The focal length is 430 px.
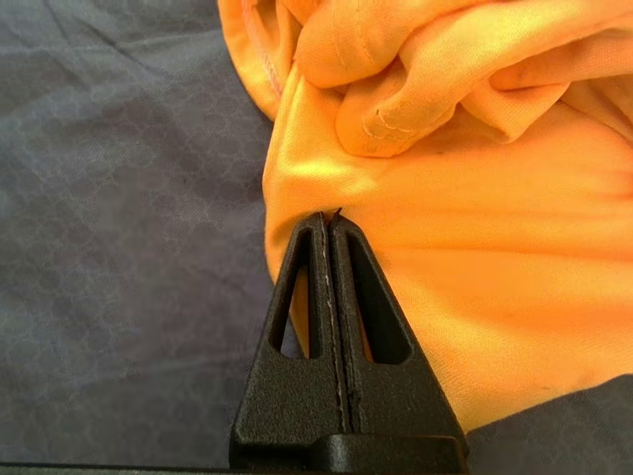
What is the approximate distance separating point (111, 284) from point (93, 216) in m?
0.022

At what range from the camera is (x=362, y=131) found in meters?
0.117

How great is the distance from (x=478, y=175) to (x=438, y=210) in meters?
0.016

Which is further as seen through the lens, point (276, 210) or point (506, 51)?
point (276, 210)

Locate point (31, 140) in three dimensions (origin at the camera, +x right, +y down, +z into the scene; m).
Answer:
(-0.091, -0.031, 0.130)

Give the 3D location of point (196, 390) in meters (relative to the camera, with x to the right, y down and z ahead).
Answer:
(-0.031, 0.040, 0.109)

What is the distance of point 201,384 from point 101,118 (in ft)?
0.294

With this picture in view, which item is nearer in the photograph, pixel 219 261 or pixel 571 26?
pixel 571 26

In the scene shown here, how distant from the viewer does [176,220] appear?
4.84 inches

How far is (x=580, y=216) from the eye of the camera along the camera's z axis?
0.415 feet

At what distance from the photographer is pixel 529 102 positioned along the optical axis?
0.345 ft

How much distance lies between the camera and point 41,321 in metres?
0.112

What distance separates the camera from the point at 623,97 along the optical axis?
0.119 metres

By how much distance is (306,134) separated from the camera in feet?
0.400

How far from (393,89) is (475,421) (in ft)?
0.288

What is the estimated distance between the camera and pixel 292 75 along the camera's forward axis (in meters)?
0.125

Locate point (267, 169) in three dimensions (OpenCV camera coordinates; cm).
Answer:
(-1.4, -2.0, 12.2)

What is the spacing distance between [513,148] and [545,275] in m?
0.038

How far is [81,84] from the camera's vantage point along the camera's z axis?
0.138m

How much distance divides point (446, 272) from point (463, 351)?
0.022 metres
